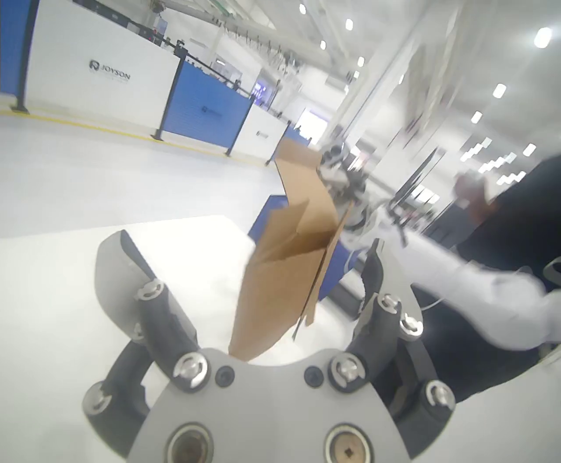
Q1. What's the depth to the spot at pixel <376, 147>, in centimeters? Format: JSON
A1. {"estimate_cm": 697.0}

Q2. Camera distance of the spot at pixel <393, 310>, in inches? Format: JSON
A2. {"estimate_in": 3.2}

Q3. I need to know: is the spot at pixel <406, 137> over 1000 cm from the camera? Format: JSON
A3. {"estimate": false}

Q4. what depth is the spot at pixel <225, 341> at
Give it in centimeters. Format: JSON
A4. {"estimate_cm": 41.7}

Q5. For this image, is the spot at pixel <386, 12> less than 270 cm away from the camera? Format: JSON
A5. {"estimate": false}

